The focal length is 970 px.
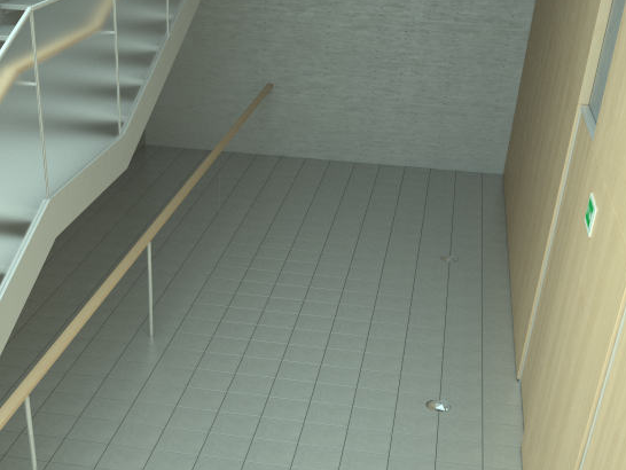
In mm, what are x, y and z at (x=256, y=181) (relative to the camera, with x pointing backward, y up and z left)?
(-12717, 601, 699)

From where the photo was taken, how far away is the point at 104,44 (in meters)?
7.20

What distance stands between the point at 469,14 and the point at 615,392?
9180mm

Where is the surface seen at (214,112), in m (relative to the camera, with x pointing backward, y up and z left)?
(-13.79, 1.49, 1.29)

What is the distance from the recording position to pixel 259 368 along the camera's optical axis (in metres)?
7.92

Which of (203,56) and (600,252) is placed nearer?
(600,252)

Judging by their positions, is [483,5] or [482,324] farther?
[483,5]

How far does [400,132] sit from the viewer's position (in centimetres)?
1356

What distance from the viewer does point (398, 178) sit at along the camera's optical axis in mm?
13154

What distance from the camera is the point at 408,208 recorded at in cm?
1205

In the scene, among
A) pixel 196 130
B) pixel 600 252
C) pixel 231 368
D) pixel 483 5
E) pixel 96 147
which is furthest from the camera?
pixel 196 130

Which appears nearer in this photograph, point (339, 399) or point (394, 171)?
point (339, 399)

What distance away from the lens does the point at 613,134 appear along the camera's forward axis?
5.64 metres

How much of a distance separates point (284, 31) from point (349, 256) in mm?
3957

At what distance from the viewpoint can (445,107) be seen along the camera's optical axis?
13.4 m

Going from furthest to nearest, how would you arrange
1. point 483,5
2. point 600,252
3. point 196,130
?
1. point 196,130
2. point 483,5
3. point 600,252

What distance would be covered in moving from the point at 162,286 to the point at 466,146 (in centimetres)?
545

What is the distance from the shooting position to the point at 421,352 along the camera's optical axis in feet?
27.5

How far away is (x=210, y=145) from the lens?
13919 millimetres

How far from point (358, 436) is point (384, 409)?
471mm

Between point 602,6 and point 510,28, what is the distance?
19.6 feet

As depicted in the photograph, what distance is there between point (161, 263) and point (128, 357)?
2124mm

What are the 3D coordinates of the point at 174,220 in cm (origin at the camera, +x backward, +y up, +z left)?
(-1120, 15, 151)
